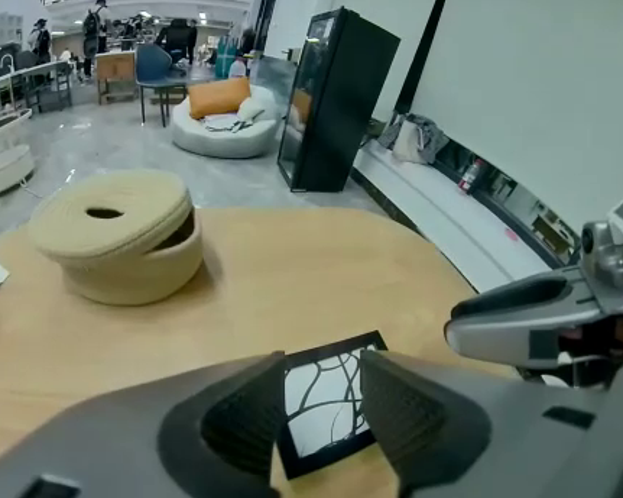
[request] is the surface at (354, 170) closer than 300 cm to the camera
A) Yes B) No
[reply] A)
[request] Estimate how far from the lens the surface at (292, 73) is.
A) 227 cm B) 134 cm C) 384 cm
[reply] A)
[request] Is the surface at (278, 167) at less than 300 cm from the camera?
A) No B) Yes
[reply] B)
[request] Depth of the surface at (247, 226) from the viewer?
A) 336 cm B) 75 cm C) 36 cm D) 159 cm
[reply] C)
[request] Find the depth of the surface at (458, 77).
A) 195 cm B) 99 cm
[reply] B)
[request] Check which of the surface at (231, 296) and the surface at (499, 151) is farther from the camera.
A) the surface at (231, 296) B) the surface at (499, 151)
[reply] B)
